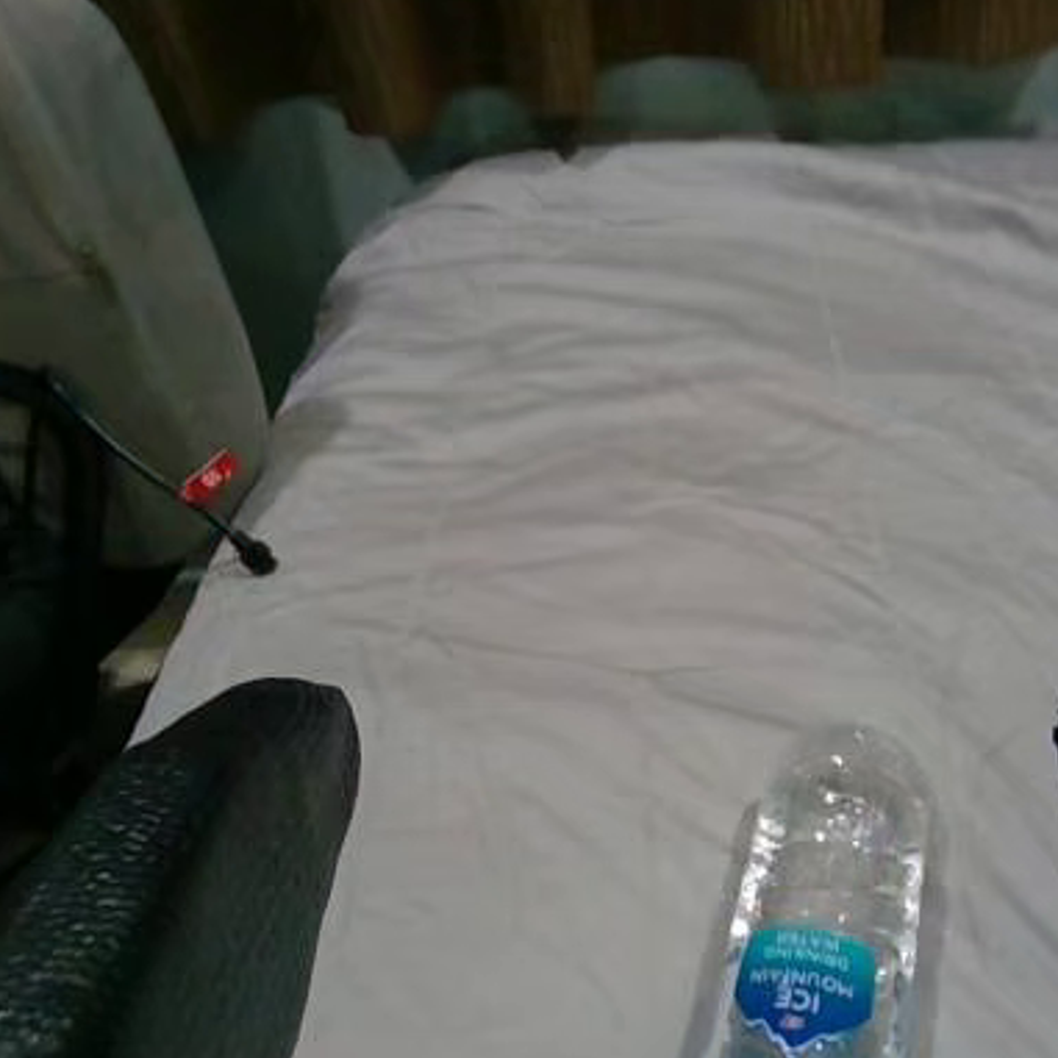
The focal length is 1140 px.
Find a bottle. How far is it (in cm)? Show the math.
Pixel: (812, 998)
Edge pixels: (723, 997), (916, 1025)
Size in the image = √((916 - 723)² + (1025 - 997)²) = 195 px
Physical size ≈ 5.8 cm
Distance from the camera = focal length · physical size / size in the image = 1140 · 5.8 / 195 = 33.9 cm
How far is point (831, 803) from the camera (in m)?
0.396
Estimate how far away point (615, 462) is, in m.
0.601
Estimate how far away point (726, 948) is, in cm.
35.7
